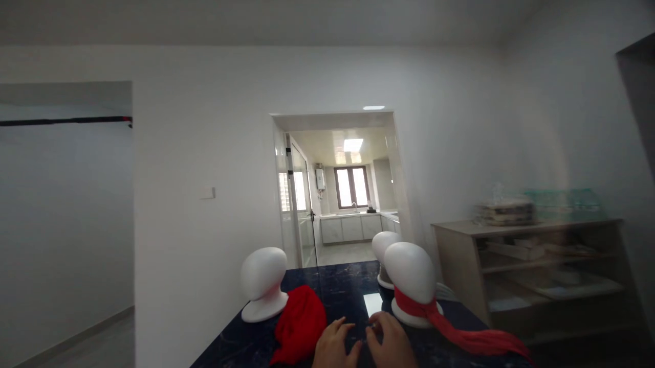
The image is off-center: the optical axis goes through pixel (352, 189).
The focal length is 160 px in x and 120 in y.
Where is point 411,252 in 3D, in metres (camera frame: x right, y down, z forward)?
(0.202, 0.287, 0.549)

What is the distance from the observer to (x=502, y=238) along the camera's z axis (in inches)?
42.09

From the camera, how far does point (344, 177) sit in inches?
183.24

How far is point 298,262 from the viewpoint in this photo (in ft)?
4.229

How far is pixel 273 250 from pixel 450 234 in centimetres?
94.7

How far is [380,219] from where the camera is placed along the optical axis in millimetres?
3944

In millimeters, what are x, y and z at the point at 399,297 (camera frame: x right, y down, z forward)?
(159, 486, 542)

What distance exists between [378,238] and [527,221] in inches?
32.80

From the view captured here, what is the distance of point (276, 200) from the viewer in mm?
1007

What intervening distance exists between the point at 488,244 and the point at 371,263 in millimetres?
771

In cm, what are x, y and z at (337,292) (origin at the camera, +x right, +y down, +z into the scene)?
(-6.4, 60.2, 70.9)

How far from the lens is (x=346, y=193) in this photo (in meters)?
4.932

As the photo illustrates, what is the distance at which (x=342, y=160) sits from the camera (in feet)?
13.329

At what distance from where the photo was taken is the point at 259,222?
3.202 feet

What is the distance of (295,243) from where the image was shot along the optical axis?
1261mm

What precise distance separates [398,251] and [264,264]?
0.514 meters

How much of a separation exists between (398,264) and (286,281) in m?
0.739
